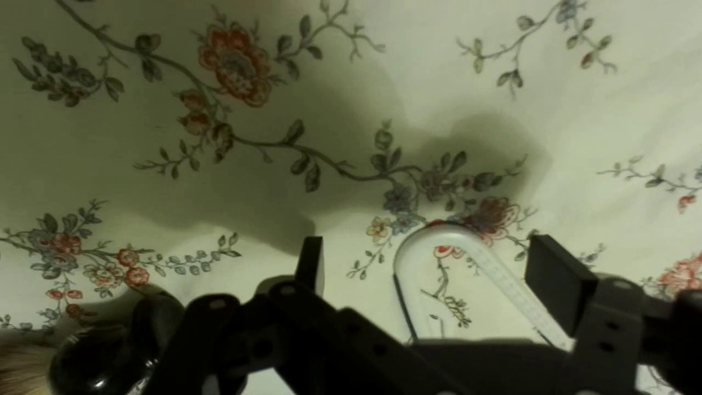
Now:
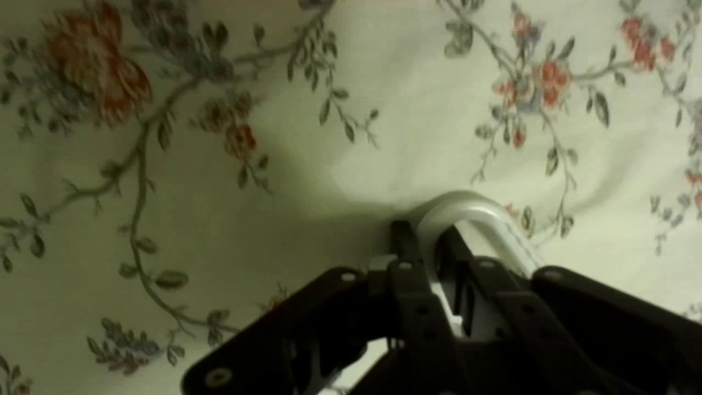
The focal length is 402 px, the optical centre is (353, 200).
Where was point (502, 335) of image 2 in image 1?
on the gripper
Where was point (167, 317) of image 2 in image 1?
[96, 45]
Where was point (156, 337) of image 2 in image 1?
[90, 69]
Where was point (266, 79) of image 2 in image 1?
out of view
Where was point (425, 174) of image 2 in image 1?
out of view
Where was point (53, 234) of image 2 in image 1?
out of view
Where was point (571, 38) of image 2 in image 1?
out of view
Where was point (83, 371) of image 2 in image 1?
[25, 102]
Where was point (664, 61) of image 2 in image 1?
out of view
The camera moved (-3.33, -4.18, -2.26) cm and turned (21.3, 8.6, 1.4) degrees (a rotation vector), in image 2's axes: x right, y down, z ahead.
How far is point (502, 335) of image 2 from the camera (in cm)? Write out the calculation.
In image 1: it moves with the camera, so can't triangulate
Depth: about 10.0 cm
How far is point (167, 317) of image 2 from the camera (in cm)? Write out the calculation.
In image 1: (96, 45)
Lens distortion: small
Without the rotation = (96, 45) rotated by (-21.3, -8.6, -1.4) degrees = (22, 201)
Shift in x = 22 - 167 = -145 px
Pixels from centre = 22 - 353 = -331 px
Depth = (focal length * move right - pixels from centre * move ahead) / shift = (402 * (-3.33) - (-331) * (-2.26)) / (-145) = (-1338.66 - 748.06) / (-145) = -2086.72 / (-145) = 14.4 cm
